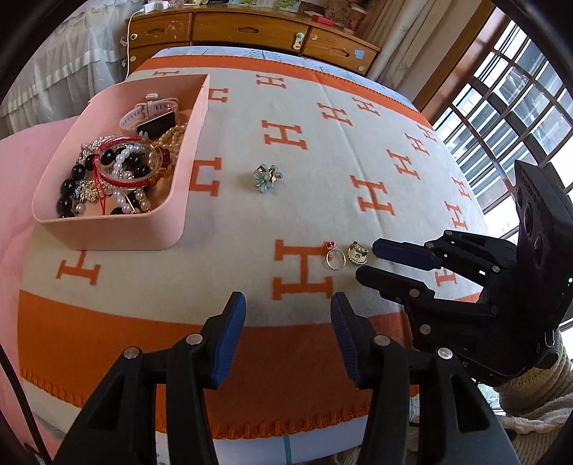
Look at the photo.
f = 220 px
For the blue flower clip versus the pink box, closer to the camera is the pink box.
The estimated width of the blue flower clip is 2.3 centimetres.
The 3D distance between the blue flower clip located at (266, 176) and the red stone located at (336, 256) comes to 8.3 centimetres.
